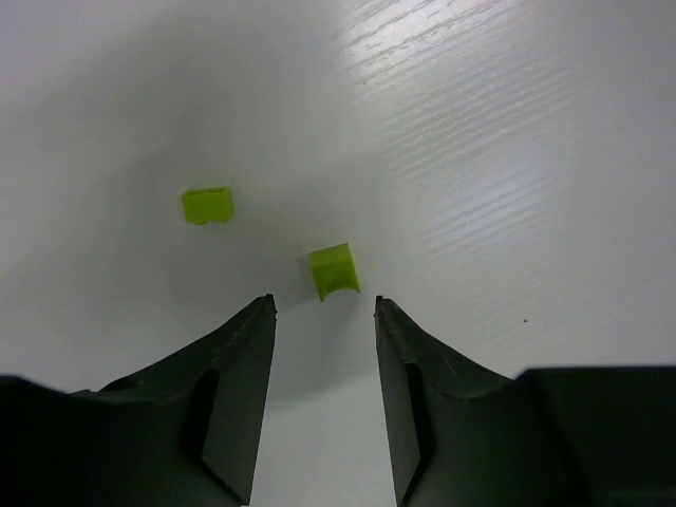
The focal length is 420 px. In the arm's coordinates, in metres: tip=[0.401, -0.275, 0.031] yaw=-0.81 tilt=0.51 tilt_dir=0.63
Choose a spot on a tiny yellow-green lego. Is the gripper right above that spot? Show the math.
Tiny yellow-green lego: at (332, 264)
Going straight down, the gripper lands at: (322, 293)
Error right in the image ≈ 0.004 m
Error up in the image ≈ 0.011 m
Image right, in the arm's axes = (cos(yaw), sin(yaw)) = (cos(-0.81), sin(-0.81)) = (0.689, -0.724)
Image up, in the arm's axes = (-sin(yaw), cos(yaw)) = (0.724, 0.689)
Move = error right × image right + error up × image up = 0.004 × (0.689, -0.724) + 0.011 × (0.724, 0.689) = (0.011, 0.005) m
Target = tip + move = (0.401, -0.275) + (0.011, 0.005) = (0.412, -0.270) m
Length of the move = √(0.011² + 0.005²) = 0.012 m
Lined up (within 0.02 m)? 0.012 < 0.02, so yes
